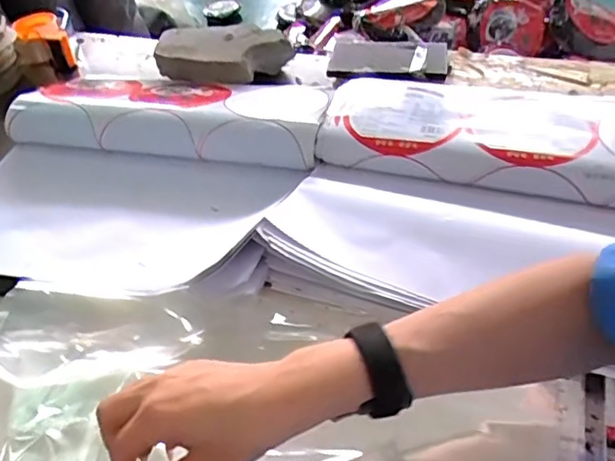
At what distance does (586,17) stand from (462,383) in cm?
102.2

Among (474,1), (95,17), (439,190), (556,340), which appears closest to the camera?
(556,340)

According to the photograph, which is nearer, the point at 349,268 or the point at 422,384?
the point at 422,384

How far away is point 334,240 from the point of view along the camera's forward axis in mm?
634

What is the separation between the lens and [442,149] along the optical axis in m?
0.70

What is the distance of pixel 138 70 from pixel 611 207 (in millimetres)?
801

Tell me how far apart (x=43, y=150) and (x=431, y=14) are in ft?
2.56

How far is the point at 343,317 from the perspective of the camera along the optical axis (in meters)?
0.60

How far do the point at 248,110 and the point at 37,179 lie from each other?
31.2cm

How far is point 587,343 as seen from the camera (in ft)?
1.30

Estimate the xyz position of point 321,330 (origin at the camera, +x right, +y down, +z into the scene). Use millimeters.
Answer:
(15, 102, 594)

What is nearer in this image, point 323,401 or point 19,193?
point 323,401

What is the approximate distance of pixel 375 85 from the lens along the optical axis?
0.85 m

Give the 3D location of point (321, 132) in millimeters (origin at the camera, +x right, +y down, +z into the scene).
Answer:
(18, -127, 751)

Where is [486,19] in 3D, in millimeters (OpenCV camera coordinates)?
(344, -406, 1112)

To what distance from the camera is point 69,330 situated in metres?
0.59

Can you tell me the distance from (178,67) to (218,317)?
0.51 meters

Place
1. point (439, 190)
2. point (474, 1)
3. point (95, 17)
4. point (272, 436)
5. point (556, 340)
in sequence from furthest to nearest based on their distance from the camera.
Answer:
1. point (95, 17)
2. point (474, 1)
3. point (439, 190)
4. point (556, 340)
5. point (272, 436)

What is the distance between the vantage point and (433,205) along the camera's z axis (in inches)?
26.87

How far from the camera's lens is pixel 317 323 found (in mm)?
599

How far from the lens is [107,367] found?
0.58 m

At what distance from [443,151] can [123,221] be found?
0.40m

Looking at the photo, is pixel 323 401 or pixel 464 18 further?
pixel 464 18
